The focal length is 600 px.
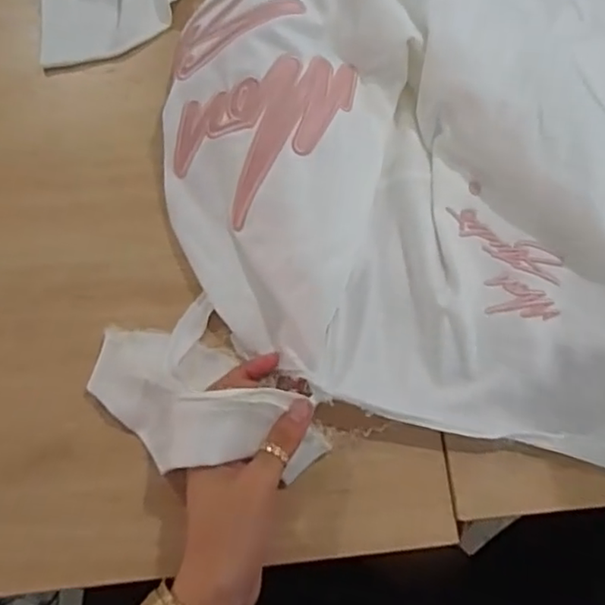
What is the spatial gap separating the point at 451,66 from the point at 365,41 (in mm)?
70

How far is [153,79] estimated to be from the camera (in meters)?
0.503

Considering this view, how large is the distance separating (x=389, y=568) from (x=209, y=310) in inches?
8.49

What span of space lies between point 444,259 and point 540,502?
0.168 metres

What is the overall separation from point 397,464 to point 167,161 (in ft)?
0.898

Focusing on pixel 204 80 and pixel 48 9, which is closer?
pixel 204 80

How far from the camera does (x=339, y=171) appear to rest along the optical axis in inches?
17.08

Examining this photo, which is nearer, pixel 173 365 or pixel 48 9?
pixel 173 365

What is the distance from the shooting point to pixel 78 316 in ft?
1.553

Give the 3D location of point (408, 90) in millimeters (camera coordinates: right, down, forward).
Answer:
(88, -174, 466)

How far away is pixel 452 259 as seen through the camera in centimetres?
45.4

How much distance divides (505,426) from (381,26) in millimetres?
298

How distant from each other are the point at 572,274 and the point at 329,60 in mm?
247

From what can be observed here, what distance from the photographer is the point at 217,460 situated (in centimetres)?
38.5

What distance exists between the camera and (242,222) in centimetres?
44.5

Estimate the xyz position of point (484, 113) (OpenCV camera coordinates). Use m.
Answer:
(0.135, -0.140, 0.422)

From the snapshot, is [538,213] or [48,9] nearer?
[538,213]

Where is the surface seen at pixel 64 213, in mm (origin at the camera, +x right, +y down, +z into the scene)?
(-193, -76, 489)

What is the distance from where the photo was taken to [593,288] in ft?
1.468

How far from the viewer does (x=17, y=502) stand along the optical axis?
449 millimetres

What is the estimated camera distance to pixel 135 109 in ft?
1.647
